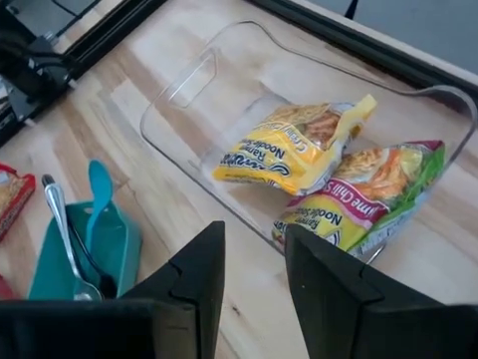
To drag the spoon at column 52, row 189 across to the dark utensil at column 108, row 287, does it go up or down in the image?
down
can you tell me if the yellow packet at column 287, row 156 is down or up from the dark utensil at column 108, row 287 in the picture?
up
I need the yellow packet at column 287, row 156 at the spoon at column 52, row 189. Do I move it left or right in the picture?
left
